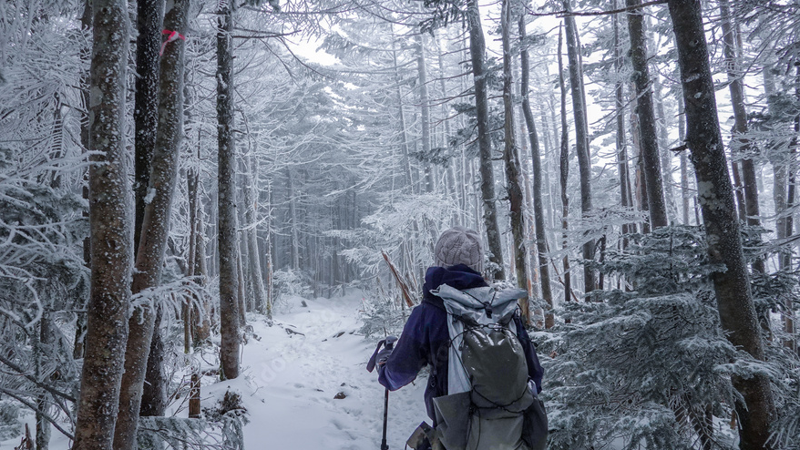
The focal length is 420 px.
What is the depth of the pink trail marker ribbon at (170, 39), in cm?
279.5
